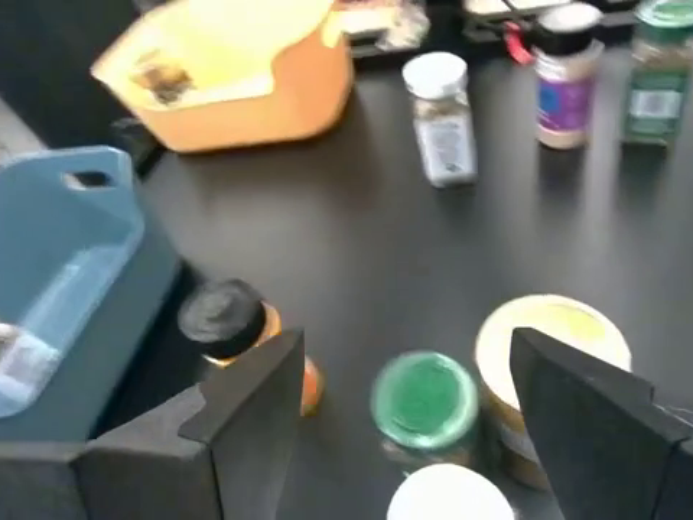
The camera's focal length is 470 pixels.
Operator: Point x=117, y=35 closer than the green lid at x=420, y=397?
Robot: No.
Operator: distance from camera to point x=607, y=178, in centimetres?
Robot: Around 38.8 centimetres.
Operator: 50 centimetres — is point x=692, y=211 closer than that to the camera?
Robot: Yes.
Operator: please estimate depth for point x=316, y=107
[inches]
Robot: Around 20.7 inches.
